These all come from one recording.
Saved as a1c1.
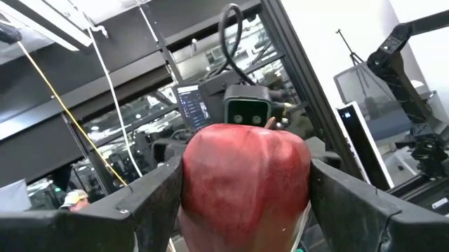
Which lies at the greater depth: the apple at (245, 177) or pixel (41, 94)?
Pixel (41, 94)
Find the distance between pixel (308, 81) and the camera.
Approx. 57 centimeters
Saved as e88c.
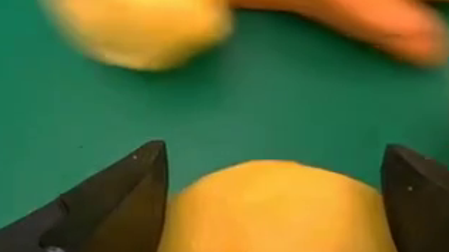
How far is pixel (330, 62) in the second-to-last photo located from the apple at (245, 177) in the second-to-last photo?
Approx. 373 centimeters
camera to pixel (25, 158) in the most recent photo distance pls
Approx. 15 centimeters
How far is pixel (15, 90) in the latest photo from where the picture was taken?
Approx. 16 centimeters
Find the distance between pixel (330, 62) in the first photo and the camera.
Approx. 334 centimeters
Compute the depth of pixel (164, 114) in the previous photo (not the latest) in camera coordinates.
Approx. 319 centimeters
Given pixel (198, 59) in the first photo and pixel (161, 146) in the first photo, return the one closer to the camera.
Pixel (161, 146) in the first photo
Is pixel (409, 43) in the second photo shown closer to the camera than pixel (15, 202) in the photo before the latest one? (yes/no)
Yes
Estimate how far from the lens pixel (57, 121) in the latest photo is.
Approx. 15 centimeters
